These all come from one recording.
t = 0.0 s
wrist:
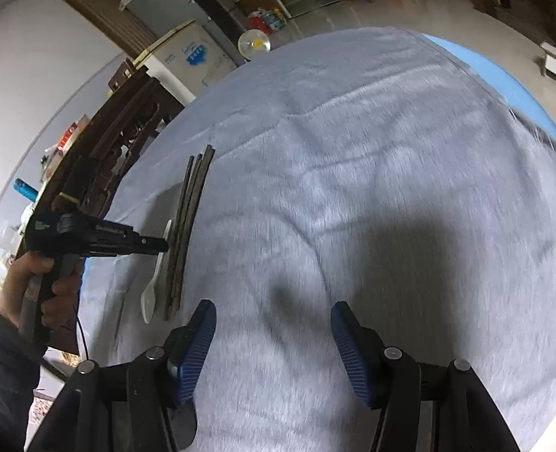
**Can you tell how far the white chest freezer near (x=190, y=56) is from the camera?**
60.6 inches.

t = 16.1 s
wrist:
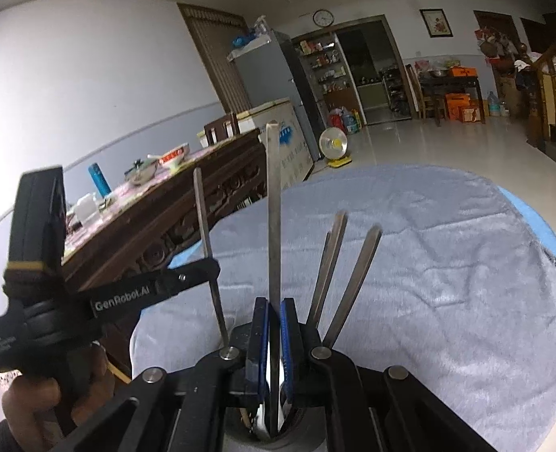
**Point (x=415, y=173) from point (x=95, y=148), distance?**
67.0 inches.

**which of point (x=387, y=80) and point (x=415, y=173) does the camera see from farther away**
Point (x=387, y=80).

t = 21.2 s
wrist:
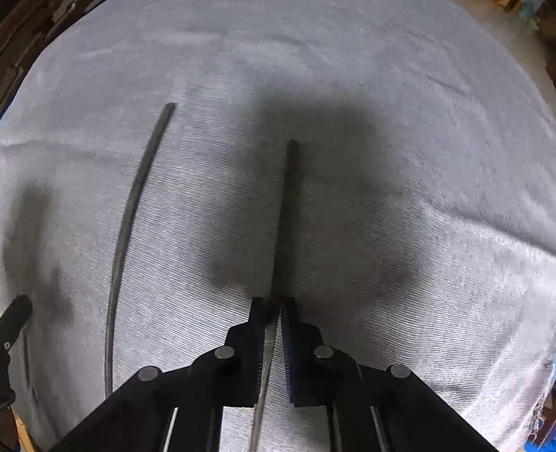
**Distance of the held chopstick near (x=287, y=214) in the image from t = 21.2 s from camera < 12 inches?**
Yes.

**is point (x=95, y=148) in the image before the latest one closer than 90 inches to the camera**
Yes.

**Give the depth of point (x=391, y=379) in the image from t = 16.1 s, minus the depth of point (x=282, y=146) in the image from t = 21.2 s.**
-2.8 inches.

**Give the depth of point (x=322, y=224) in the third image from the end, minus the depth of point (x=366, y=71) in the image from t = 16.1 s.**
-139.1 inches.

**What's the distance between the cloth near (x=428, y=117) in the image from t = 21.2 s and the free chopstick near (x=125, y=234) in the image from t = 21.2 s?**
8.4 inches.

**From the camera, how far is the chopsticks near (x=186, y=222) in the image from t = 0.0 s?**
11.5 inches.

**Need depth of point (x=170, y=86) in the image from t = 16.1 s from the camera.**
69.7 inches.

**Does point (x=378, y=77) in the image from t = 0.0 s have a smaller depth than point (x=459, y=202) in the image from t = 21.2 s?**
No.

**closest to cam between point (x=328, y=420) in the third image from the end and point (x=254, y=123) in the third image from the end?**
Point (x=328, y=420) in the third image from the end.

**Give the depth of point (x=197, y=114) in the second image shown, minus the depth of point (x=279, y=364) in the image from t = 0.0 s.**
75.0 inches.

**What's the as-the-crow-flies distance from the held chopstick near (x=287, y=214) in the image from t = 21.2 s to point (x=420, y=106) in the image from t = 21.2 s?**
4.9 inches.

